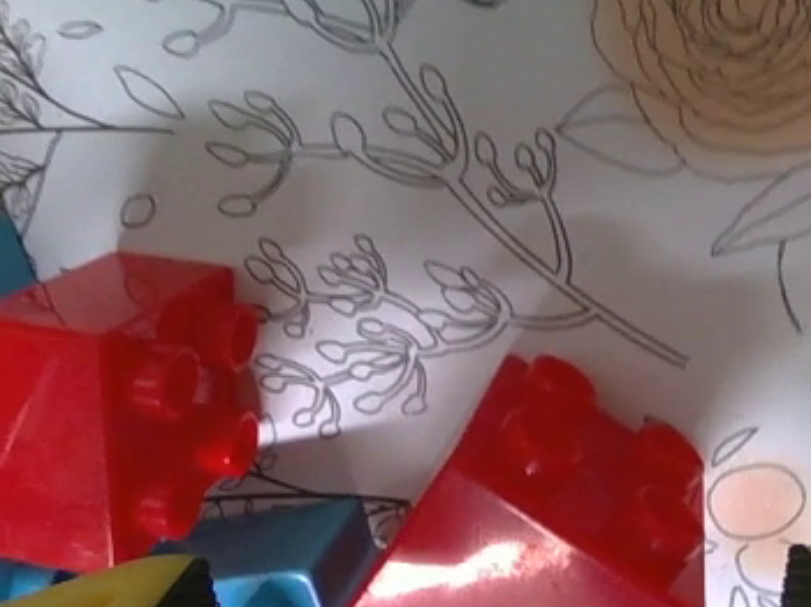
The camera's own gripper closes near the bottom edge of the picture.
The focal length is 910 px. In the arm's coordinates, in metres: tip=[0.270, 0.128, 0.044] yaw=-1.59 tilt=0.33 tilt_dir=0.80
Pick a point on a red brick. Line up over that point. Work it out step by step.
Red brick: at (517, 584)
Spot straight below the gripper: (504, 581)
Gap right in the picture ≈ 0.001 m
Gap up in the picture ≈ 0.000 m
Picture right, in the arm's axes = (cos(yaw), sin(yaw)) = (cos(-1.59), sin(-1.59)) = (-0.019, -1.000)
Picture up, in the arm's axes = (-sin(yaw), cos(yaw)) = (1.000, -0.019)
Move = gap right · picture right + gap up · picture up = 0.001 · (-0.019, -1.000) + 0.000 · (1.000, -0.019) = (0.000, -0.001) m
Goal = tip + move = (0.270, 0.128) + (0.000, -0.001) = (0.270, 0.127) m
Distance to move = √(0.000² + (-0.001)²) = 0.001 m
Lined up to begin with (within 0.02 m)? 0.001 < 0.02, so yes
